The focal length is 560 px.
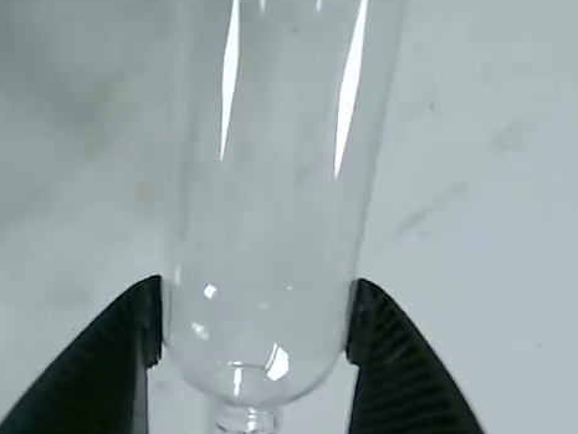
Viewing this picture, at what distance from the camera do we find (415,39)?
0.181 m

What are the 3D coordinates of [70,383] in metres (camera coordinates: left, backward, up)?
(0.043, -0.107, -0.033)

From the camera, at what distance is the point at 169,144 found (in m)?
0.159

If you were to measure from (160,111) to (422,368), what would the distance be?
0.095m

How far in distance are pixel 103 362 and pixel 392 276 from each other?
132 millimetres

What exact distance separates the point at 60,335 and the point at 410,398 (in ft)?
0.368

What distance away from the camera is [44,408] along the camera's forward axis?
99mm

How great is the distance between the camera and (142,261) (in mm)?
171

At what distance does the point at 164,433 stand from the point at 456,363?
141 mm

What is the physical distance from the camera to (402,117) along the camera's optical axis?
191 millimetres

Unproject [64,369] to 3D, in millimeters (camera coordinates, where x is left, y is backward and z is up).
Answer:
(45, -110, -31)

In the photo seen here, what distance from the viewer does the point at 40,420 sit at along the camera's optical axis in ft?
0.316

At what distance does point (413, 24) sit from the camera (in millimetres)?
178

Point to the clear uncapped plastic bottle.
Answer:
[279, 129]

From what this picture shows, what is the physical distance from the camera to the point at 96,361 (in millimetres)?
115
